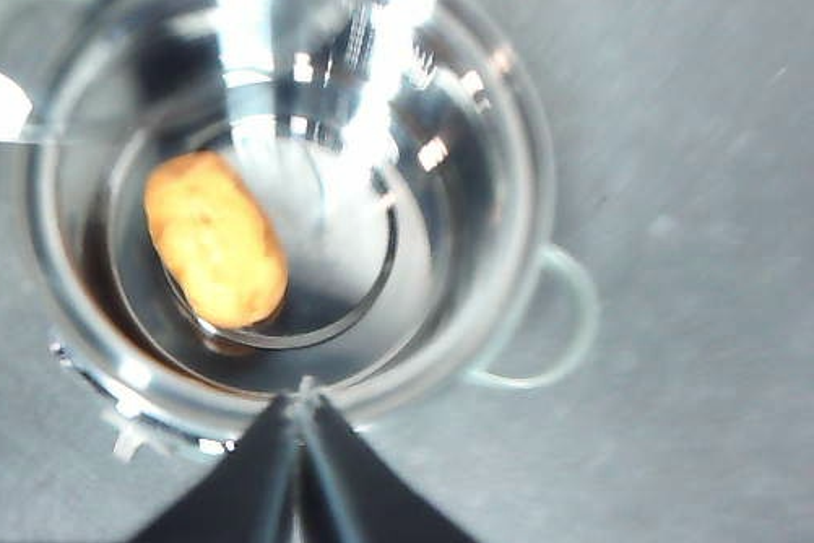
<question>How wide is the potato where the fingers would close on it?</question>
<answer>5 cm wide.</answer>
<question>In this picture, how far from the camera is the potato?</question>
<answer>Depth: 34 cm.</answer>
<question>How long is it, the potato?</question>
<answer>That's around 9 cm.</answer>
